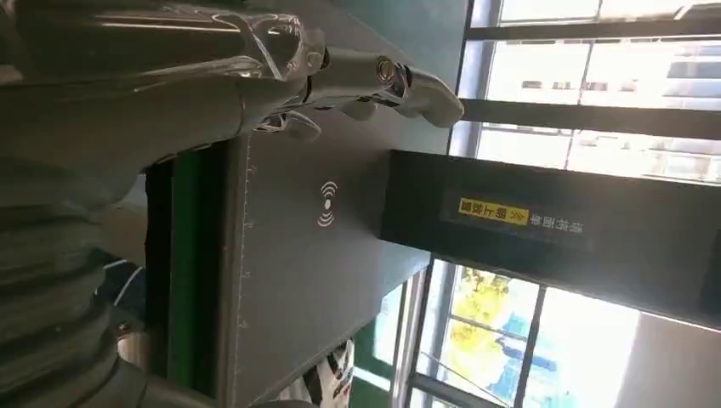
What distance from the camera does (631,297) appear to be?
1.318 ft

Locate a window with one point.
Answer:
(595, 77)
